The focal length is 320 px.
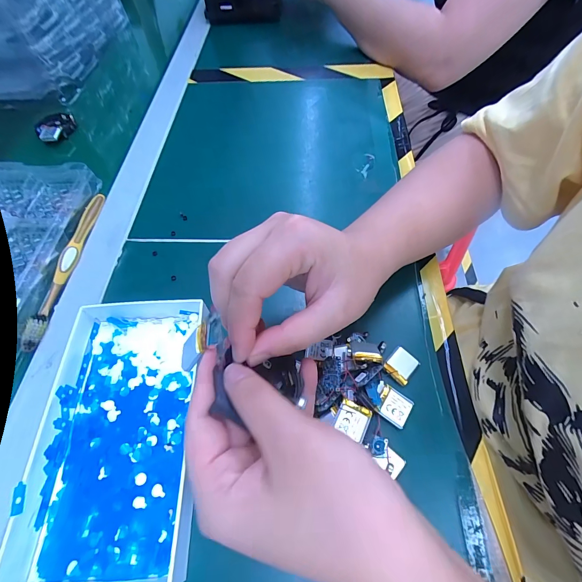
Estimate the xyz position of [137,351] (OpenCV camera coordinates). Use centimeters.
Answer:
(-12.1, 4.8, 25.1)

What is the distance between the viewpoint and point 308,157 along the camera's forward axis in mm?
372

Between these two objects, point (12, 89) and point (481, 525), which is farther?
point (12, 89)

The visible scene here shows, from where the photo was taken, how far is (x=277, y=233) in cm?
16.5

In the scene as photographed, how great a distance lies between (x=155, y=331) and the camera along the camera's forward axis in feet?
0.852

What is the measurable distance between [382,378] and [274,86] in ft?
1.445

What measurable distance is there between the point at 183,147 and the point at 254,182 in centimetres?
11.5

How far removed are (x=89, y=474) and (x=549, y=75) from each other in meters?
0.416

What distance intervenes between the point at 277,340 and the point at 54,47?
1.826ft

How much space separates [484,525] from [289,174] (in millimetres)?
351

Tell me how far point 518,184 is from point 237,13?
0.555m

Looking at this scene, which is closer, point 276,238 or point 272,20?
point 276,238

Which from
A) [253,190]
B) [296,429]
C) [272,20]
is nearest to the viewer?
[296,429]

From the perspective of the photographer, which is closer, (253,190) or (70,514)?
(70,514)

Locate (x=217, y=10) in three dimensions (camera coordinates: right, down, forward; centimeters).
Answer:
(-12.7, -48.8, 55.1)

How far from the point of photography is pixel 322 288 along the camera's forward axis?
174mm

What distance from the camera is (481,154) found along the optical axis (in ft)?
0.859

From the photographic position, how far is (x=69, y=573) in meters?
0.187

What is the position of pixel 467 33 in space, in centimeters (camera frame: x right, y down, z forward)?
(22.2, -32.3, 39.8)

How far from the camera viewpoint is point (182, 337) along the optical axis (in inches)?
10.08

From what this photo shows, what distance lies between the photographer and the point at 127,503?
0.204 meters

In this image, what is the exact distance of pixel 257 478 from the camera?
13.4 cm

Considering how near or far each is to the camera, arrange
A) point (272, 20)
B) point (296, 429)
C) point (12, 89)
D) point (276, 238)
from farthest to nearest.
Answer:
point (272, 20) > point (12, 89) > point (276, 238) > point (296, 429)
